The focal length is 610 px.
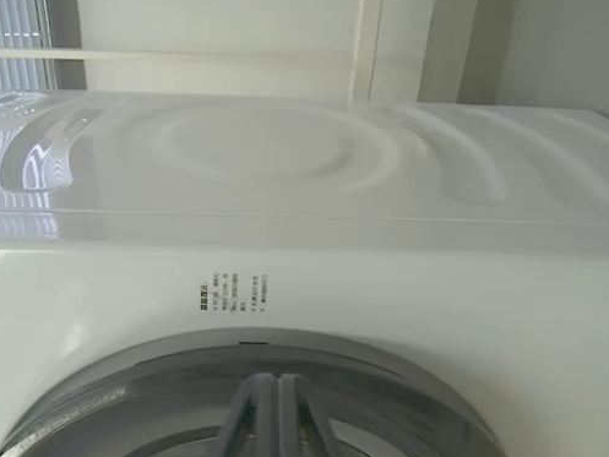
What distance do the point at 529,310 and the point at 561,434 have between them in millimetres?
132

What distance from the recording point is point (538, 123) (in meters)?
0.623

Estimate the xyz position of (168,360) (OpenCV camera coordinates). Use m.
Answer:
(-0.086, 0.084, 0.375)

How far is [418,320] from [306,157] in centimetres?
15.1

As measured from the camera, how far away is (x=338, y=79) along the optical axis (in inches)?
46.84

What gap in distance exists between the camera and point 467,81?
3.630 feet

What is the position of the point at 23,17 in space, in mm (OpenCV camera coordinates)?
(-500, -377, 1079)

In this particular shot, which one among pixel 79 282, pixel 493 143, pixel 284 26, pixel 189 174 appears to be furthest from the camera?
pixel 284 26

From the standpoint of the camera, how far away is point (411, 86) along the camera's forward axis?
1238mm

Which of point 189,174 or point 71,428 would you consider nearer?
point 71,428

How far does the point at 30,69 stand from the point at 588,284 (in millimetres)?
1035

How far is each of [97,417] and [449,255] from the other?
25.7 cm

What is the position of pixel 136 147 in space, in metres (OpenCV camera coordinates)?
(-0.132, -0.064, 0.476)

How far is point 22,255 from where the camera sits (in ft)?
1.222

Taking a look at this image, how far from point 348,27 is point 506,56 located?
0.924 feet

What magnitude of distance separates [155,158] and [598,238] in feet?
1.063

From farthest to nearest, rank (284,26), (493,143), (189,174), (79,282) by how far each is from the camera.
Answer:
(284,26), (493,143), (189,174), (79,282)

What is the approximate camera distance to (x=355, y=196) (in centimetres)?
44.3

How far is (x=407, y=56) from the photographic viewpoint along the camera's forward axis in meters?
1.214

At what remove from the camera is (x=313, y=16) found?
1.139 metres

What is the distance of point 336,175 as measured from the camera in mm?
456

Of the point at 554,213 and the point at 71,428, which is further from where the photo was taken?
the point at 554,213

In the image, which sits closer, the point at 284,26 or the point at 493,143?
the point at 493,143
